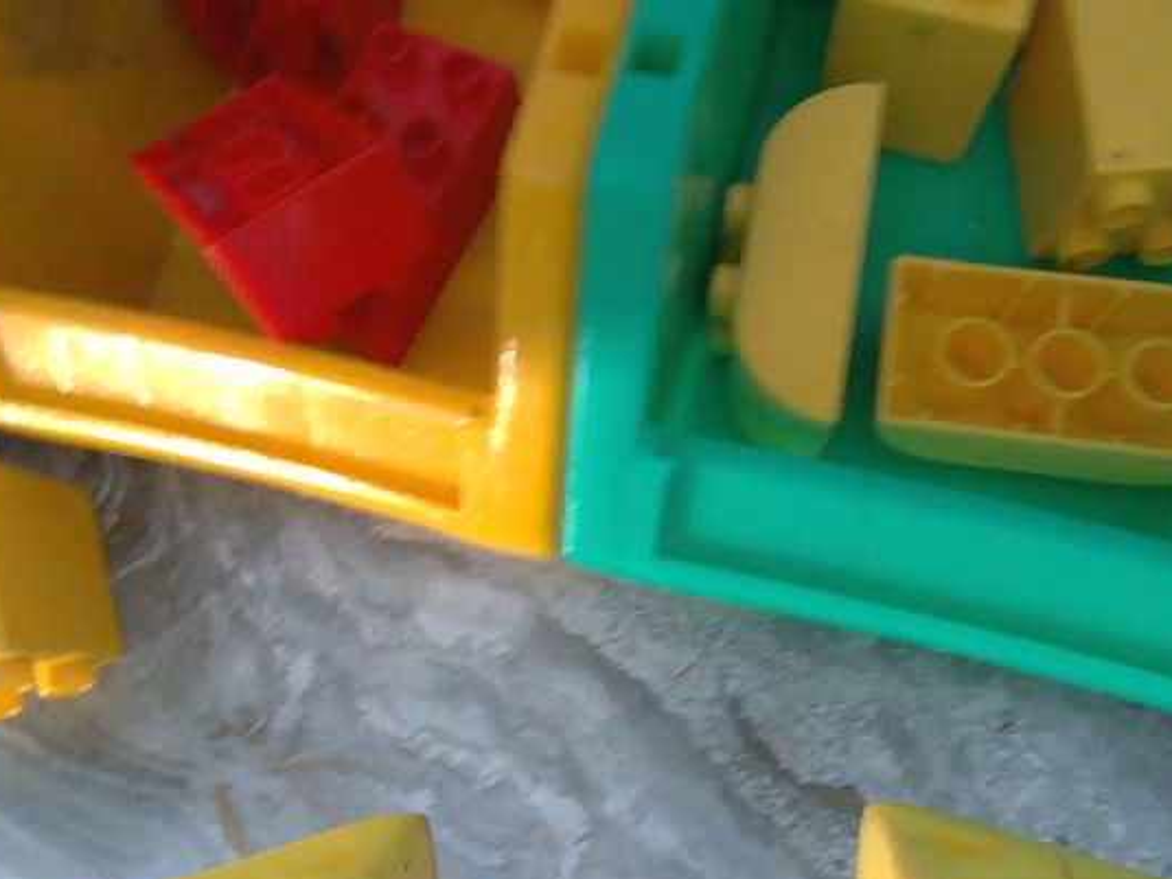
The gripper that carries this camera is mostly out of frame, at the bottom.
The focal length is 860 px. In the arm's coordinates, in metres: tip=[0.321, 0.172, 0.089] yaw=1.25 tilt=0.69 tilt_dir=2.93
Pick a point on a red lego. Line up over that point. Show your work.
Red lego: pixel (296, 198)
Going straight down, the gripper lands at: (681, 801)
Offset right in the picture ≈ -0.050 m
Offset up in the picture ≈ 0.090 m
Picture right, in the arm's axes = (cos(yaw), sin(yaw)) = (cos(1.25), sin(1.25)) = (0.315, 0.949)
Picture up, in the arm's axes = (-sin(yaw), cos(yaw)) = (-0.949, 0.315)
Move = offset right × picture right + offset up × picture up = -0.050 × (0.315, 0.949) + 0.090 × (-0.949, 0.315) = (-0.101, -0.019) m
Goal = tip + move = (0.321, 0.172) + (-0.101, -0.019) = (0.220, 0.153) m
Distance to move = √((-0.101)² + (-0.019)²) = 0.103 m
Lined up before moving (within 0.02 m)? 0.103 ≥ 0.02, so no
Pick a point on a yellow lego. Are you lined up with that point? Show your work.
Yellow lego: pixel (25, 603)
Going straight down, the gripper lands at: (681, 801)
Offset right in the picture ≈ -0.118 m
Offset up in the picture ≈ 0.038 m
Picture right, in the arm's axes = (cos(yaw), sin(yaw)) = (cos(1.25), sin(1.25)) = (0.315, 0.949)
Picture up, in the arm's axes = (-sin(yaw), cos(yaw)) = (-0.949, 0.315)
Move = offset right × picture right + offset up × picture up = -0.118 × (0.315, 0.949) + 0.038 × (-0.949, 0.315) = (-0.073, -0.100) m
Goal = tip + move = (0.321, 0.172) + (-0.073, -0.100) = (0.248, 0.072) m
Distance to move = √((-0.073)² + (-0.100)²) = 0.124 m
Lined up (within 0.02 m)? 0.124 ≥ 0.02, so no
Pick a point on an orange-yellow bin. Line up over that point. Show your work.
Orange-yellow bin: pixel (88, 329)
Going straight down, the gripper lands at: (681, 801)
Offset right in the picture ≈ -0.093 m
Offset up in the picture ≈ 0.080 m
Picture right, in the arm's axes = (cos(yaw), sin(yaw)) = (cos(1.25), sin(1.25)) = (0.315, 0.949)
Picture up, in the arm's axes = (-sin(yaw), cos(yaw)) = (-0.949, 0.315)
Move = offset right × picture right + offset up × picture up = -0.093 × (0.315, 0.949) + 0.080 × (-0.949, 0.315) = (-0.105, -0.063) m
Goal = tip + move = (0.321, 0.172) + (-0.105, -0.063) = (0.216, 0.109) m
Distance to move = √((-0.105)² + (-0.063)²) = 0.122 m
Lined up before moving (within 0.02 m)? 0.122 ≥ 0.02, so no
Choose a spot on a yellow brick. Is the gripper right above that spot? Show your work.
Yellow brick: pixel (938, 53)
Going straight down, the gripper lands at: (681, 801)
Offset right in the picture ≈ 0.053 m
Offset up in the picture ≈ 0.130 m
Picture right, in the arm's axes = (cos(yaw), sin(yaw)) = (cos(1.25), sin(1.25)) = (0.315, 0.949)
Picture up, in the arm's axes = (-sin(yaw), cos(yaw)) = (-0.949, 0.315)
Move = offset right × picture right + offset up × picture up = 0.053 × (0.315, 0.949) + 0.130 × (-0.949, 0.315) = (-0.107, 0.091) m
Goal = tip + move = (0.321, 0.172) + (-0.107, 0.091) = (0.214, 0.263) m
Distance to move = √((-0.107)² + 0.091²) = 0.140 m
Lined up (within 0.02 m)? 0.140 ≥ 0.02, so no
